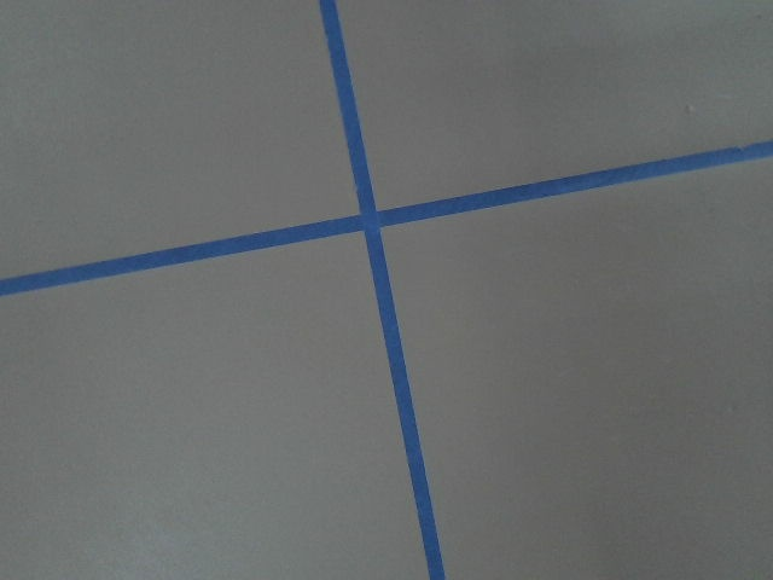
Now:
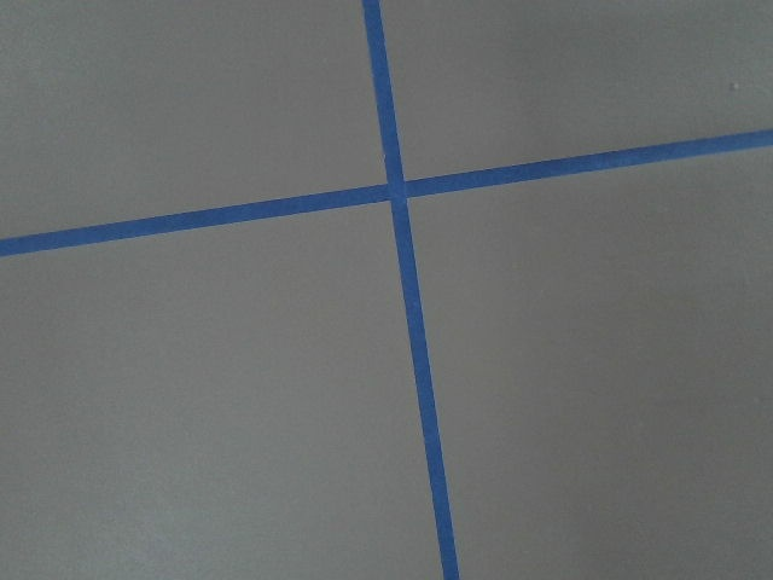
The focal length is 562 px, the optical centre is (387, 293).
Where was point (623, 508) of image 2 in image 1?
[603, 519]
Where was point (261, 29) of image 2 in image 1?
[234, 73]
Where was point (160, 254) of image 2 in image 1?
[145, 290]
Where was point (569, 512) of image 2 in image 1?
[550, 525]
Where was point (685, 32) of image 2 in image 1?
[640, 59]
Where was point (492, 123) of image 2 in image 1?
[458, 153]
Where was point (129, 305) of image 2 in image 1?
[117, 340]
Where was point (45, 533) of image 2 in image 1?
[42, 564]
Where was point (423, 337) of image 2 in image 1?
[401, 360]
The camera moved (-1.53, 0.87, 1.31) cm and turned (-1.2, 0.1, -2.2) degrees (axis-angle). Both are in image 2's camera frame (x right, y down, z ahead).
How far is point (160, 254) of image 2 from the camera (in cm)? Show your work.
In image 1: (145, 290)
Lens distortion: small
Corrected for the turn = (145, 290) rotated by (1.2, -0.1, 2.2) degrees = (144, 269)
Parallax in x = 144 - 160 = -16 px
Pixels from centre = 144 - 387 = -243 px
Depth = (focal length * move right - pixels from centre * move ahead) / parallax = (562 * (-1.53) - (-243) * 1.31) / (-16) = (-859.86 - (-318.33)) / (-16) = -541.53 / (-16) = 33.8 cm
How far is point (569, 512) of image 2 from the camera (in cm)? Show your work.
In image 1: (550, 525)
Lens distortion: small
Corrected for the turn = (550, 525) rotated by (1.2, -0.1, 2.2) degrees = (539, 517)
Parallax in x = 539 - 569 = -30 px
Pixels from centre = 539 - 387 = 152 px
Depth = (focal length * move right - pixels from centre * move ahead) / parallax = (562 * (-1.53) - 152 * 1.31) / (-30) = (-859.86 - 199.12) / (-30) = -1058.98 / (-30) = 35.3 cm
